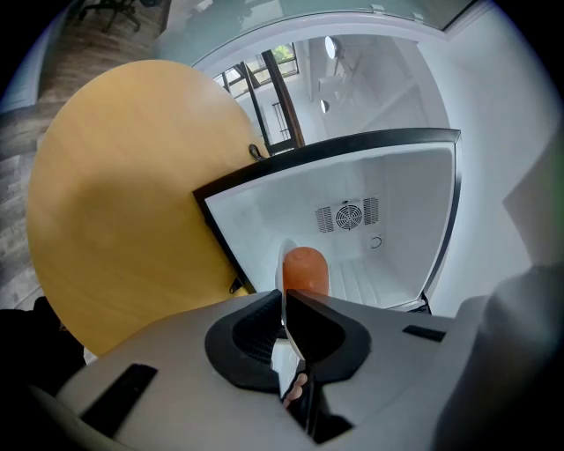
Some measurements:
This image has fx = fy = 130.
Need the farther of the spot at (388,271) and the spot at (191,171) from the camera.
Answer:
The spot at (388,271).
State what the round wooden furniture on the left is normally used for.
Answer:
Putting things on, as a table
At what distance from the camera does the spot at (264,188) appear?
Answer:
38.8 centimetres.
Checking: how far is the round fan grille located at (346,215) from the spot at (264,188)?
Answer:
26.5 centimetres.
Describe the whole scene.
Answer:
A gripper reaches toward an open white compartment with dark edges and a vented back wall, and an orange-brown object is between or just beyond its fingers. A round, light wooden table stands to the left on a grey wood-look floor. White walls, glass and a window are visible around them.
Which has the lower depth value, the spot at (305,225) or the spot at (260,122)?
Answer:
The spot at (305,225).
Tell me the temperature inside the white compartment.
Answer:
I can't tell its temperature from the photo.
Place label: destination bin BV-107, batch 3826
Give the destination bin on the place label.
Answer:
BV-107
